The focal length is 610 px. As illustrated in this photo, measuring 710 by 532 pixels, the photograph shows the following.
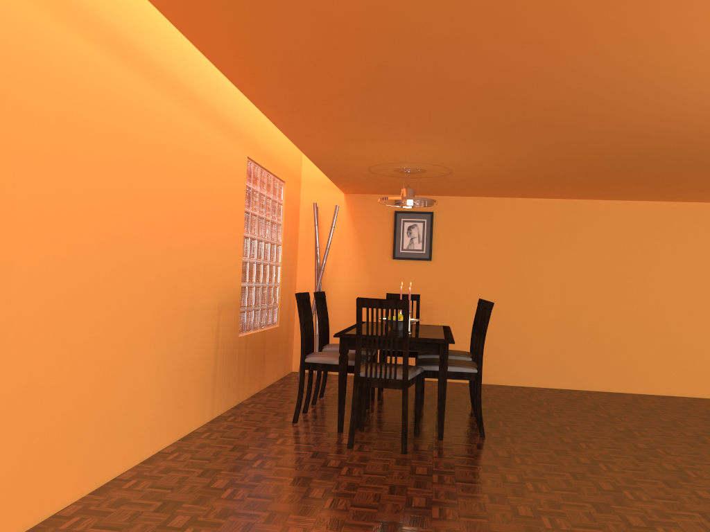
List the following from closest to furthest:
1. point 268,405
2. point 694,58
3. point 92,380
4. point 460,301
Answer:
1. point 694,58
2. point 92,380
3. point 268,405
4. point 460,301

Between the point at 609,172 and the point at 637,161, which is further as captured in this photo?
the point at 609,172

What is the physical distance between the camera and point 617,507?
2.53 m

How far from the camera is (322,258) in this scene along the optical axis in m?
5.85

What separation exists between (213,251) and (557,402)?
296 cm

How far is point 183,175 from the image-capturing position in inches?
126

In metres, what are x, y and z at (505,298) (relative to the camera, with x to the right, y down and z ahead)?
(1.37, 0.30, 5.62)

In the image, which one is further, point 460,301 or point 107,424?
point 460,301

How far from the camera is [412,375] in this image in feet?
10.9

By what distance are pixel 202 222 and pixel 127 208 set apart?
858 mm

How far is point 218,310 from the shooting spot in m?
3.79

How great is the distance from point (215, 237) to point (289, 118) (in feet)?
3.06

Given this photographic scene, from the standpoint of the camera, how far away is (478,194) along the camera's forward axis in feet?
18.2

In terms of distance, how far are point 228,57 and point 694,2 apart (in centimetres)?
156

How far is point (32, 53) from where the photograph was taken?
1996mm

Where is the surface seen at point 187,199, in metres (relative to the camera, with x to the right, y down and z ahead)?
(-0.89, -0.36, 3.26)

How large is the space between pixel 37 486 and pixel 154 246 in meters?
1.17

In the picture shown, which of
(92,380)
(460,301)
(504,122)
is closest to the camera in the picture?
(92,380)

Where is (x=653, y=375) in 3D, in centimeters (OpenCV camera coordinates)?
(263, 97, 543)

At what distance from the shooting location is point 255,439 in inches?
132

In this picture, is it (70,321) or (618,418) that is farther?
(618,418)

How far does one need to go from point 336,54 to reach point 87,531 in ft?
6.17

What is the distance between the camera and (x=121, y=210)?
2.59m
